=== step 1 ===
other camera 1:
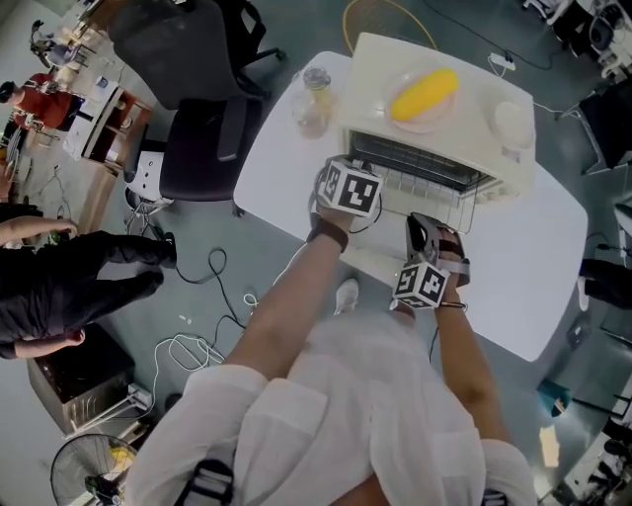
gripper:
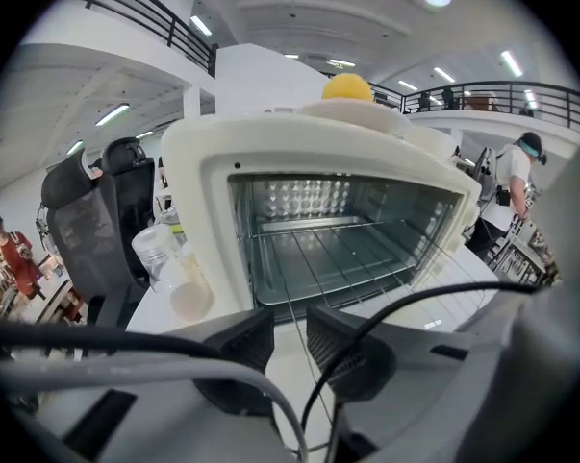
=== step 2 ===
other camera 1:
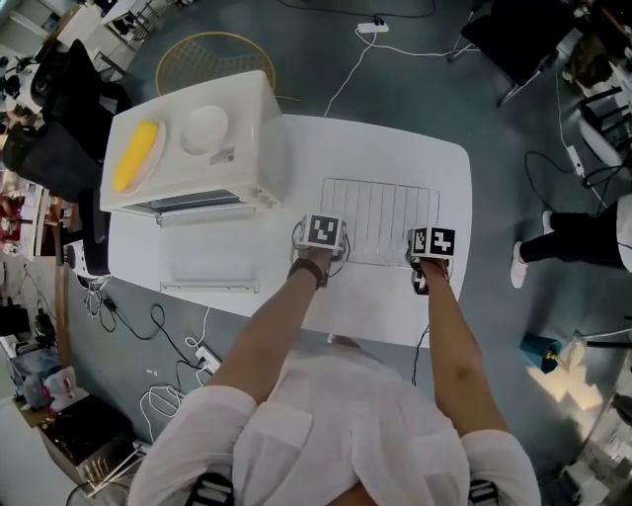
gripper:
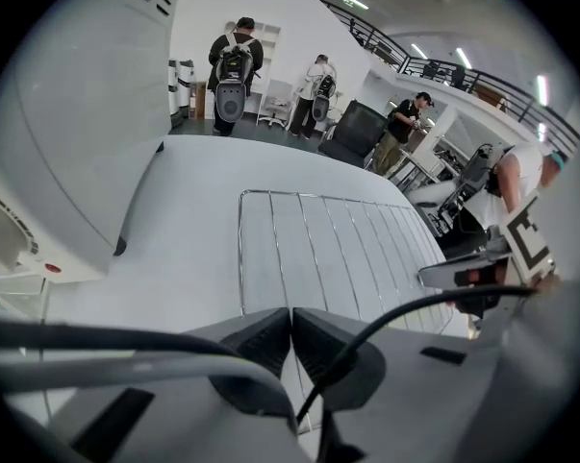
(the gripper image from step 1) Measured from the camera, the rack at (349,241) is 329 mm away.
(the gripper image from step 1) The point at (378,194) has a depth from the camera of 331 mm.
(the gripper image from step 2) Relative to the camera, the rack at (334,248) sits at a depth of 164 mm.
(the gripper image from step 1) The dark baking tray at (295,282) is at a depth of 217 mm.
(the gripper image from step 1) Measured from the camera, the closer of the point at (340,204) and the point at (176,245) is the point at (176,245).
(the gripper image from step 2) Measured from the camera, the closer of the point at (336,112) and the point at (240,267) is the point at (240,267).
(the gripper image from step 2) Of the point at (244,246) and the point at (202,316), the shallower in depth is the point at (202,316).
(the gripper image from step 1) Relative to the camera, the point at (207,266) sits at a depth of 85 mm.
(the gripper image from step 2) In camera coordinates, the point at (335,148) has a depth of 1361 mm.
